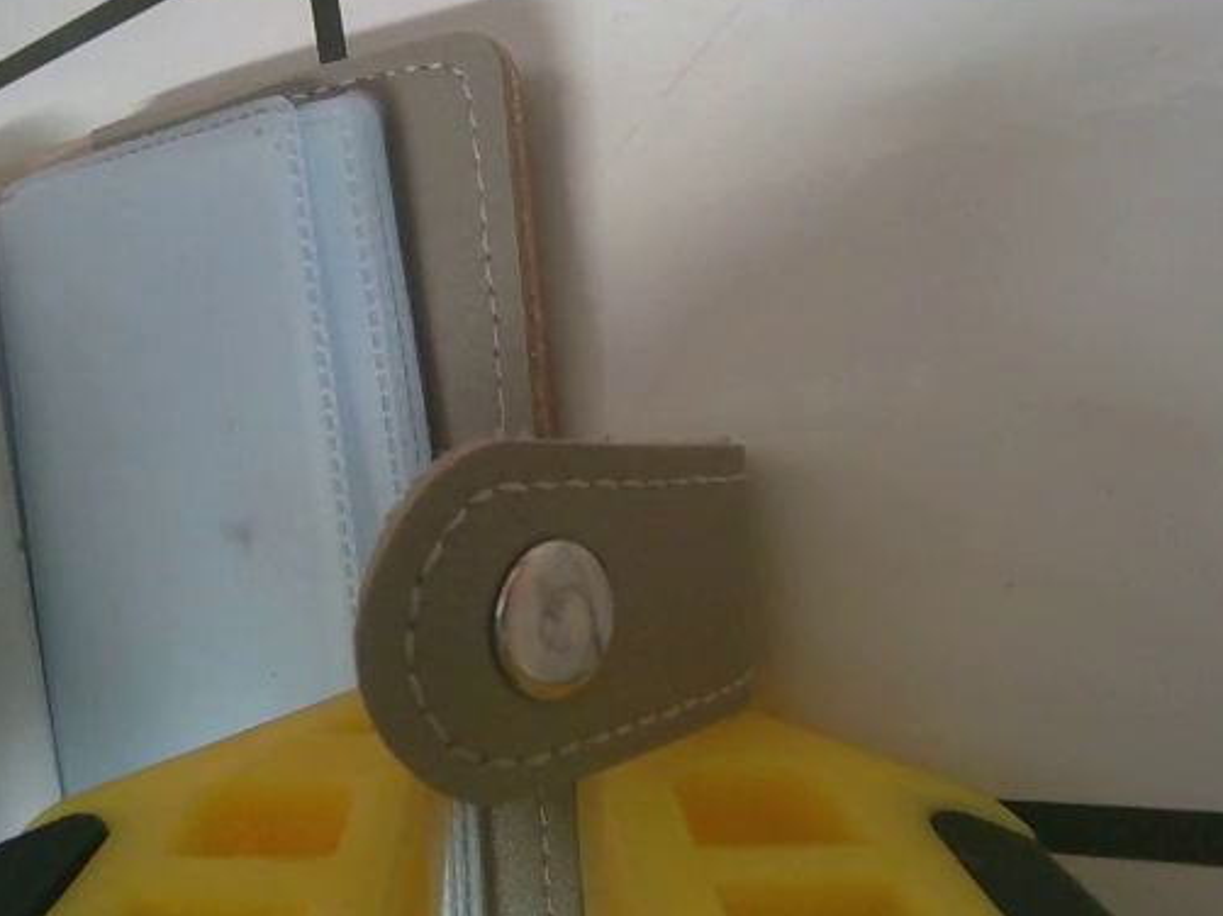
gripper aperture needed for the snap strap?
0.024 m
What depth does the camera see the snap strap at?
0.064 m
